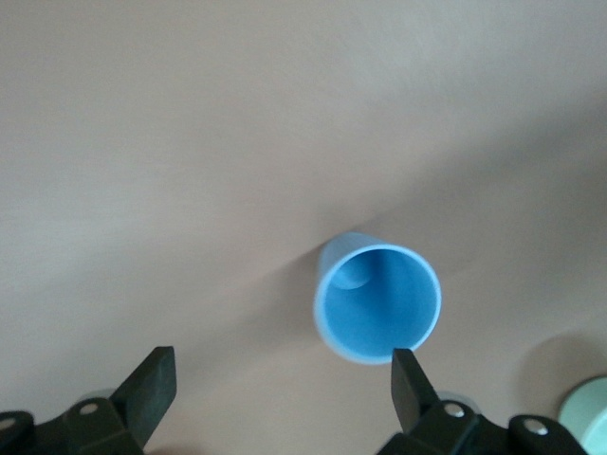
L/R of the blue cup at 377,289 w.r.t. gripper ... right
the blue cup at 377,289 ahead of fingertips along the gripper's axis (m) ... 0.160
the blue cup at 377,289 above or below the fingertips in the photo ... above
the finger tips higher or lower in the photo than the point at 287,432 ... higher
